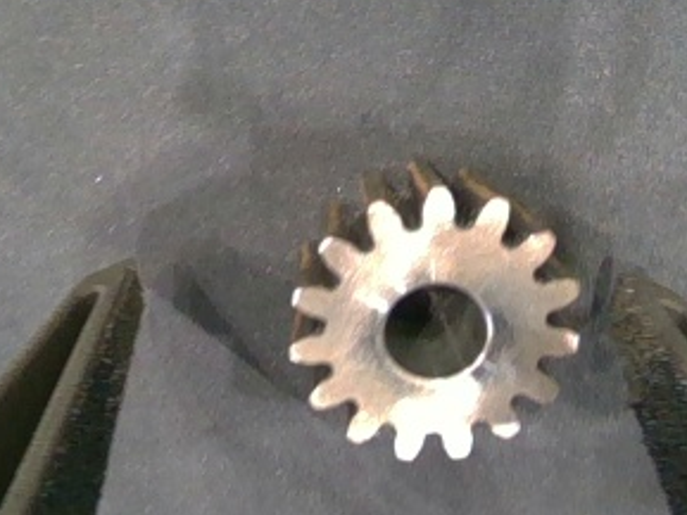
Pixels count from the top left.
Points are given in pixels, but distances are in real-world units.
The segment joining the spot at pixel [167, 195] and the spot at pixel [452, 60] has a length of 5.1 cm.
From the lens, the spot at pixel [89, 487] is about 9.3 cm away.
Looking through the camera, the spot at pixel [631, 248] is about 13.4 cm away.
The scene depth at the spot at pixel [612, 466] is 14.7 cm.
The range from the camera to the spot at pixel [20, 245] is 13.0 cm.
